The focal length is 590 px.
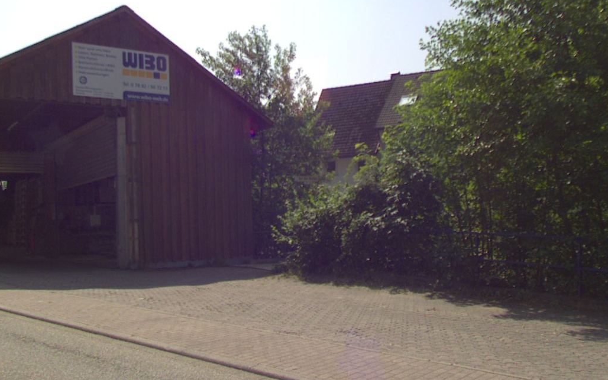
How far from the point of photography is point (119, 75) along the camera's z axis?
17353 mm

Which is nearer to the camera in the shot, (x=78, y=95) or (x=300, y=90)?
(x=78, y=95)

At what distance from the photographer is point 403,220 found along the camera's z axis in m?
13.2

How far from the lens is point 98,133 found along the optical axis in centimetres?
1926

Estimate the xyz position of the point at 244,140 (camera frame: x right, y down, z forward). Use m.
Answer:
(-2.05, -1.63, 20.07)

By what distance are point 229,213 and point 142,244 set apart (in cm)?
325

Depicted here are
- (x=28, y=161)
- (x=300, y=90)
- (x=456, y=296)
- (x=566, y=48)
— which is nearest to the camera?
(x=566, y=48)

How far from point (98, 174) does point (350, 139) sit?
24.7m

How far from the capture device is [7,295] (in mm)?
10425

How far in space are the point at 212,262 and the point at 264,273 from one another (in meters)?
3.27

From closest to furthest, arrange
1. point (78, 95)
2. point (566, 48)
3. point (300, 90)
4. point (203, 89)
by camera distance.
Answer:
point (566, 48) → point (78, 95) → point (203, 89) → point (300, 90)

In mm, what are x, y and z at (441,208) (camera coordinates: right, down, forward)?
(3109, 405, 13699)

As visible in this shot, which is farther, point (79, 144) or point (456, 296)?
point (79, 144)

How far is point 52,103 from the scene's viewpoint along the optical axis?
16.5 metres

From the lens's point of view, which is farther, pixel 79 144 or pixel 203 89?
pixel 79 144

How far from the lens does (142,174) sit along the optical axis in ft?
57.8

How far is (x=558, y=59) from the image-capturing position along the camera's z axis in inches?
391

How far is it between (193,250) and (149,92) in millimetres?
4989

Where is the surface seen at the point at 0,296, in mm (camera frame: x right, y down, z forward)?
(-5554, 1894, 10425)

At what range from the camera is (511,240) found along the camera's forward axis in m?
12.6

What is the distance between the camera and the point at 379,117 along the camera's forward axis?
4242 centimetres

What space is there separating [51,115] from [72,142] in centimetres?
340

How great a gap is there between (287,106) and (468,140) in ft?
33.1
